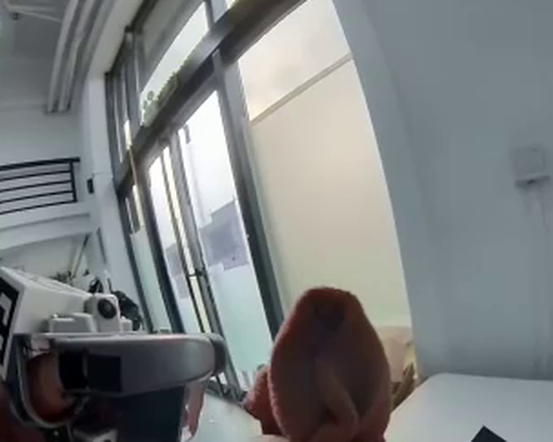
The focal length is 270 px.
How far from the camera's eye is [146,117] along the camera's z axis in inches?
96.01

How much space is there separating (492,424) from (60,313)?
0.659 meters

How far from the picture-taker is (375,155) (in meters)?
1.115

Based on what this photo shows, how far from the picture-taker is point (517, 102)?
1.686 feet

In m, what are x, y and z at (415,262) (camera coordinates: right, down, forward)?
(0.373, 0.098, 0.680)

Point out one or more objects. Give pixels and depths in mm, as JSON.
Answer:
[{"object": "cloth", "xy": [322, 366], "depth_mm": 88}]

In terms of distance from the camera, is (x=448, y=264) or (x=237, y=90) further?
(x=237, y=90)

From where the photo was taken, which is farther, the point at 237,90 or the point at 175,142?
the point at 175,142

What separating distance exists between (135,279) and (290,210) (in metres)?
2.624

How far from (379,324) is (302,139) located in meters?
0.962

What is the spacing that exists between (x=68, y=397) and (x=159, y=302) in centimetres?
304.5

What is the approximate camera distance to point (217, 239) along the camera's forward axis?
1.882m

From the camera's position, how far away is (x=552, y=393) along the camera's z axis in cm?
32.2

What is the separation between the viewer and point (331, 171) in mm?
1271

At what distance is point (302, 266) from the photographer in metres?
1.417

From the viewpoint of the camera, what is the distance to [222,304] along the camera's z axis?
1904mm

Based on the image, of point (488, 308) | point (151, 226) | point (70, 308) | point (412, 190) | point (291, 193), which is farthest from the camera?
point (151, 226)

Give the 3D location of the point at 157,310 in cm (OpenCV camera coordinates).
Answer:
(-138.4, 95.2, 292.0)
